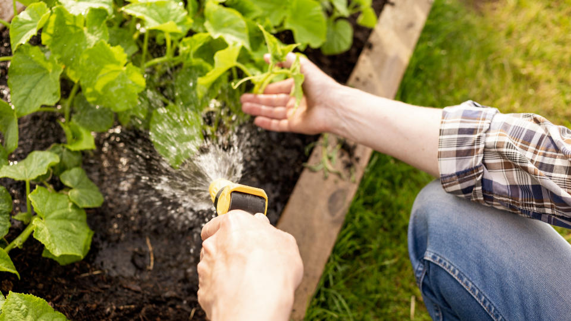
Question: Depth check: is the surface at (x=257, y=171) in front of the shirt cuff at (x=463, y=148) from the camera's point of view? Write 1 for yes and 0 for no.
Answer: 0

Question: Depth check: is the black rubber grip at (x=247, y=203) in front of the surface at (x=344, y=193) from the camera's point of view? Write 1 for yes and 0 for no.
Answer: 1

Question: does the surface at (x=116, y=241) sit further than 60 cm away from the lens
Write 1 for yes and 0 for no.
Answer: 1

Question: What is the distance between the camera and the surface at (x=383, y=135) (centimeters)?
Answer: It's 90 cm away.

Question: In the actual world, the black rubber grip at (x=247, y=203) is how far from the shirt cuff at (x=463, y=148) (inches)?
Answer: 12 in or so.

